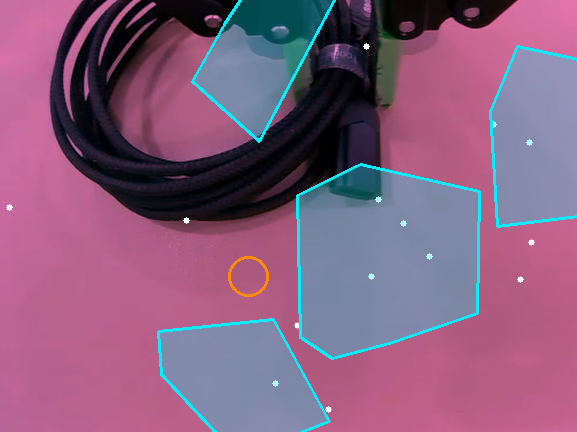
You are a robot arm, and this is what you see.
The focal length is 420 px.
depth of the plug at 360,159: 0.127 m
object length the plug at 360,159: 0.032 m
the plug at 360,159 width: 0.014 m
